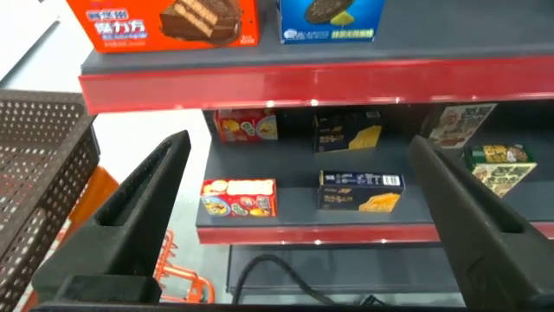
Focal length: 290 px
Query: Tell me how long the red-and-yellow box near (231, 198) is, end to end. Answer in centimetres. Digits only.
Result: 14.9
